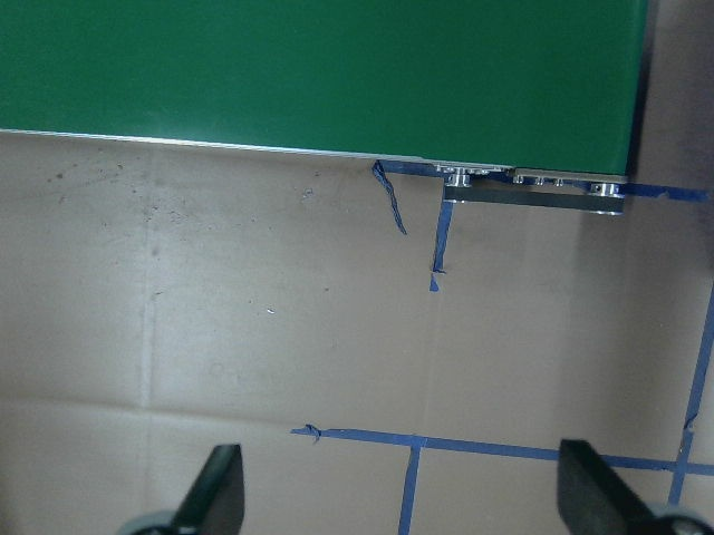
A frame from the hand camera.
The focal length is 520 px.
Q: Please determine how far apart the point at column 483, row 84 and the point at column 87, row 67 are. Answer in inches. Roughly is fine. Answer in a sentence.
A: The Euclidean distance from the point at column 483, row 84 to the point at column 87, row 67 measures 11 inches.
Q: The point at column 94, row 223 or the point at column 483, row 84, which one's closer? Answer in a sentence.
A: The nearer to the camera, of the point at column 483, row 84 and the point at column 94, row 223, is the point at column 483, row 84.
Q: camera to the point at column 500, row 332 distance pls
Answer in inches. Roughly is fine. Answer in a sentence.
A: Measured from the camera, the point at column 500, row 332 is 18 inches away.
Q: Distance of the point at column 472, row 89 from the lens? Answer in inches. Roughly is fine. Answer in a sentence.
A: The distance between the lens and the point at column 472, row 89 is 14 inches.
Q: So how far away from us is the point at column 589, row 350 in this picture? Answer in inches. Roughly is fine. Answer in a sentence.
A: The depth at the point at column 589, row 350 is 18 inches.
Q: What is the depth value of the point at column 597, row 341? Answer in inches. Roughly is fine. Answer in a sentence.
A: In camera coordinates, the point at column 597, row 341 has a depth of 18 inches.
